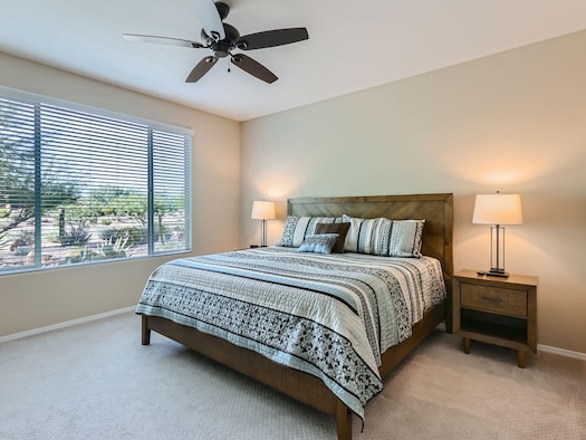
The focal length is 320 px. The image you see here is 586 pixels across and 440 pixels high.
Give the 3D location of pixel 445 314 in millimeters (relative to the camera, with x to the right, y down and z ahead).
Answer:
(1514, 941, 3294)

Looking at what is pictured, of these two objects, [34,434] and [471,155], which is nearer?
[34,434]

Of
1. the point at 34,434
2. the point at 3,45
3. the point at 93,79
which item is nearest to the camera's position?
the point at 34,434

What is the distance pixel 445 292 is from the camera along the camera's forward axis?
10.6 ft

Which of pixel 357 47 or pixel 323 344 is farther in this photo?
pixel 357 47

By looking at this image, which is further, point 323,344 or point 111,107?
point 111,107

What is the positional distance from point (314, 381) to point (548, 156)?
2.74 m

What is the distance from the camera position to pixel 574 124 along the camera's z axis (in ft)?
9.04

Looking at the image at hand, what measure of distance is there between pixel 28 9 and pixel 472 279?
13.1 ft

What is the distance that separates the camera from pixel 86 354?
257 centimetres

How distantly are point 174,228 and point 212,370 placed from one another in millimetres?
2413

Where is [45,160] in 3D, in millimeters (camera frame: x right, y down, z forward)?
(-2521, -606, 3032)

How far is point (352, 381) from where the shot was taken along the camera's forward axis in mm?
1593

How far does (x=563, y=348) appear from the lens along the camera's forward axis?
2.85m

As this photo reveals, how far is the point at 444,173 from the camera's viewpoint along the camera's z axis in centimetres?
338

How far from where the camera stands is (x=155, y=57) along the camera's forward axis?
289cm

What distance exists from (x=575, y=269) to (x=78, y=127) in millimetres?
4902

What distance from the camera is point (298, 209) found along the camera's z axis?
176 inches

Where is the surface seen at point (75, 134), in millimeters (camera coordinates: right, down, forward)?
(-2371, -928, 3263)

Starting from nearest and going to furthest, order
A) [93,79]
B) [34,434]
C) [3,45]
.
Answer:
[34,434] → [3,45] → [93,79]

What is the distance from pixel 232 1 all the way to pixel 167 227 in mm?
2928

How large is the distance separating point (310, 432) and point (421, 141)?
116 inches

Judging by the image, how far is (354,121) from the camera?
3961 millimetres
